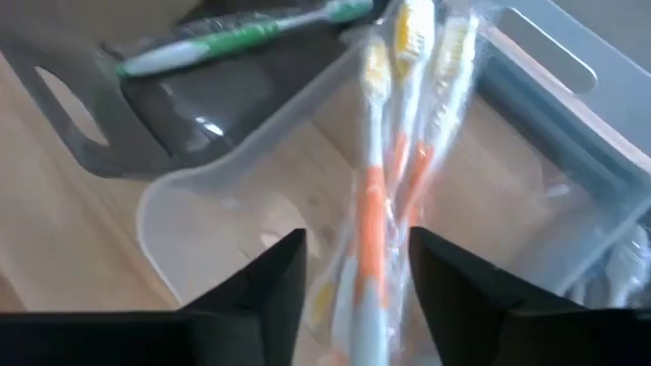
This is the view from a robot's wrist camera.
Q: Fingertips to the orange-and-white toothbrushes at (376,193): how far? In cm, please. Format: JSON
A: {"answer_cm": 3.2}
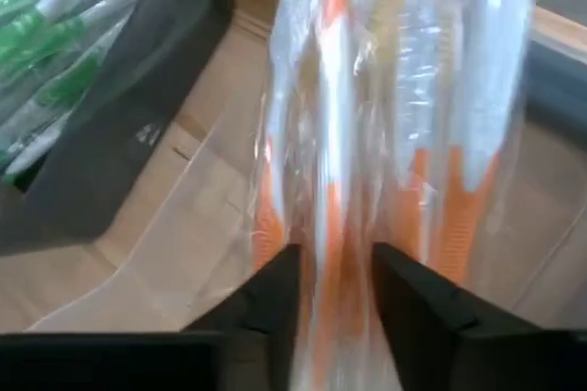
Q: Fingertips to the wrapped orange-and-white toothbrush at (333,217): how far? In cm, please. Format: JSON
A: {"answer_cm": 1.4}
